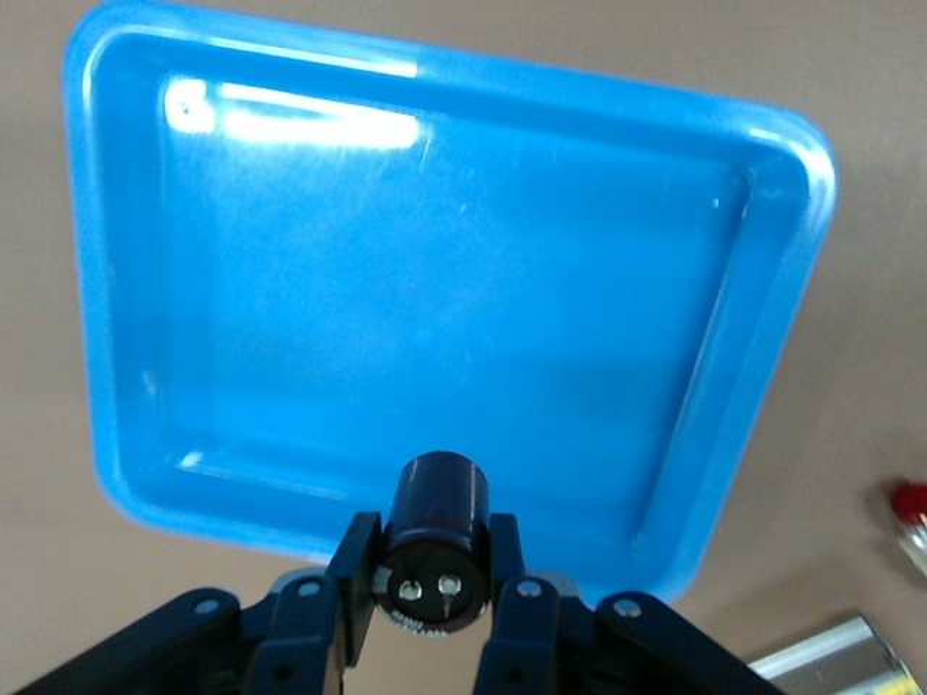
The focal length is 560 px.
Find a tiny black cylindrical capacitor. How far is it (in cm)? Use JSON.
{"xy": [432, 572], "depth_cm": 13.5}
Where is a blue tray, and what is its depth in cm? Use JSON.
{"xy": [365, 252], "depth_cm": 28.4}
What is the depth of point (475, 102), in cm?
23.9
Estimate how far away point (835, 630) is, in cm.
34.3
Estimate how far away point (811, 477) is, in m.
0.314
